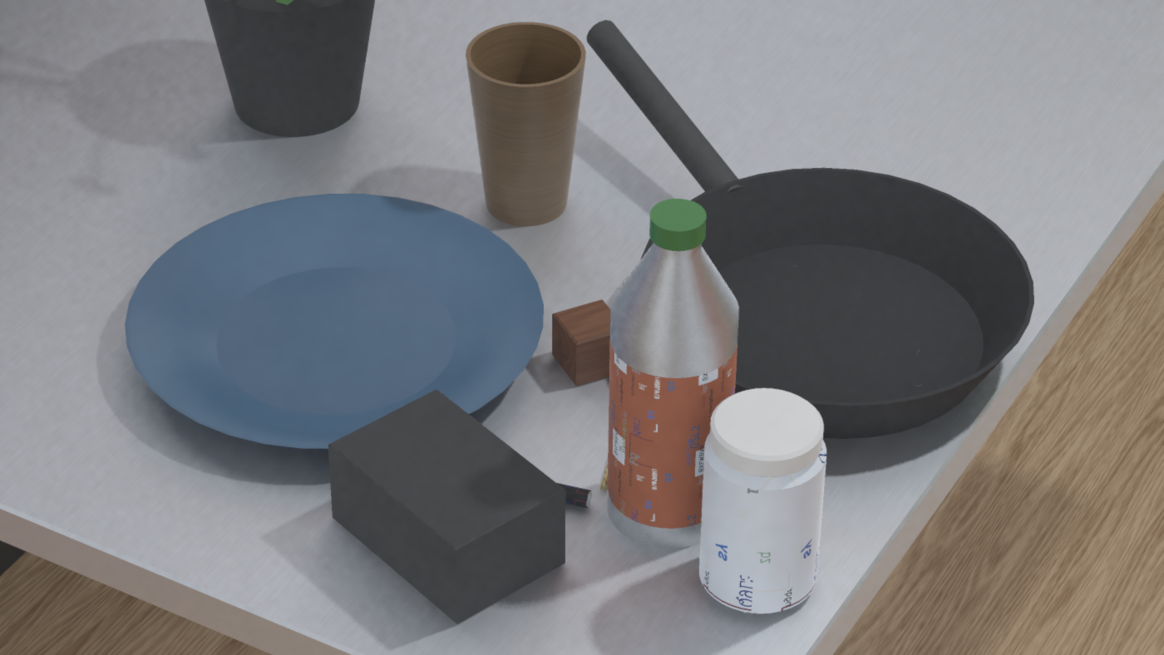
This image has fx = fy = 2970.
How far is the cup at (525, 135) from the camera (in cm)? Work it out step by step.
Real size ≈ 13.1 cm
Endpoints: (525, 22), (525, 225)
Size in the image = 225 − 22 = 203 px
Depth = focal length × real size / size in the image = 2970 × 13.1 / 203 = 191.7 cm
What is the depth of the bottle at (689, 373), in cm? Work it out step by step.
Real size ≈ 6.9 cm
Endpoints: (610, 372), (735, 374)
Size in the image = √((735 − 610)² + (374 − 372)²) = 125 px
Depth = focal length × real size / size in the image = 2970 × 6.9 / 125 = 163.9 cm
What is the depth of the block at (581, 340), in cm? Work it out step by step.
Real size ≈ 4.8 cm
Endpoints: (581, 305), (581, 384)
Size in the image = 384 − 305 = 79 px
Depth = focal length × real size / size in the image = 2970 × 4.8 / 79 = 180.5 cm
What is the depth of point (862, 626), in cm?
257.2
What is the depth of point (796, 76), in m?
2.062
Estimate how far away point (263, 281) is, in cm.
186.3
